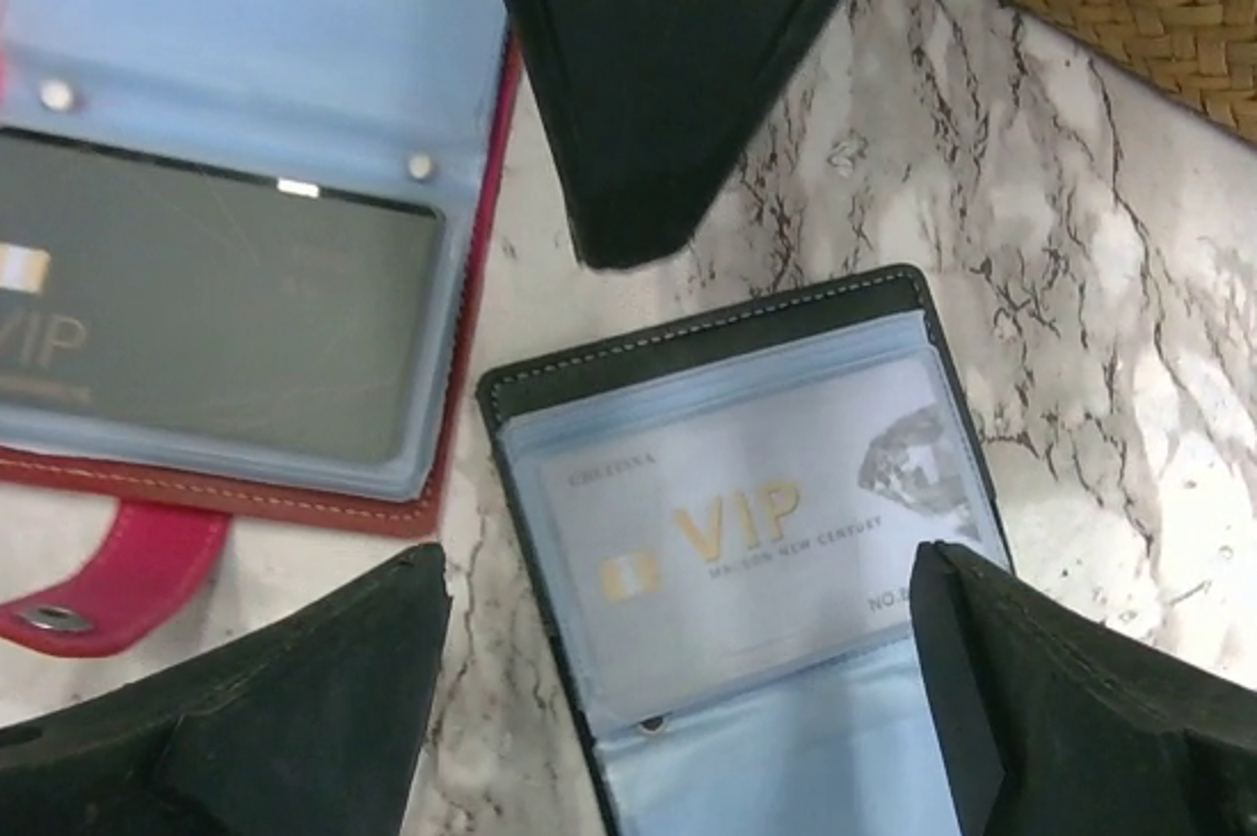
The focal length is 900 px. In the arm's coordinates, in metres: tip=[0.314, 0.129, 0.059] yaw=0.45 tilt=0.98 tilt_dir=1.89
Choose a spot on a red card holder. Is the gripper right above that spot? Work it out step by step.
Red card holder: at (158, 549)
Going straight down, the gripper lands at: (657, 565)
Error right in the picture ≈ -0.098 m
Error up in the picture ≈ 0.005 m
Picture right, in the arm's axes = (cos(yaw), sin(yaw)) = (cos(0.45), sin(0.45)) = (0.900, 0.435)
Picture up, in the arm's axes = (-sin(yaw), cos(yaw)) = (-0.435, 0.900)
Move = error right · picture right + error up · picture up = -0.098 · (0.900, 0.435) + 0.005 · (-0.435, 0.900) = (-0.090, -0.038) m
Target = tip + move = (0.314, 0.129) + (-0.090, -0.038) = (0.224, 0.091) m
Distance to move = √((-0.090)² + (-0.038)²) = 0.098 m
Lined up (within 0.02 m)? 0.098 ≥ 0.02, so no
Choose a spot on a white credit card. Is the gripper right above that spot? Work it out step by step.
White credit card: at (739, 542)
Going straight down, the gripper lands at: (657, 565)
Error right in the picture ≈ 0.016 m
Error up in the picture ≈ 0.004 m
Picture right, in the arm's axes = (cos(yaw), sin(yaw)) = (cos(0.45), sin(0.45)) = (0.900, 0.435)
Picture up, in the arm's axes = (-sin(yaw), cos(yaw)) = (-0.435, 0.900)
Move = error right · picture right + error up · picture up = 0.016 · (0.900, 0.435) + 0.004 · (-0.435, 0.900) = (0.013, 0.011) m
Target = tip + move = (0.314, 0.129) + (0.013, 0.011) = (0.327, 0.140) m
Distance to move = √(0.013² + 0.011²) = 0.017 m
Lined up (within 0.02 m)? 0.017 < 0.02, so yes
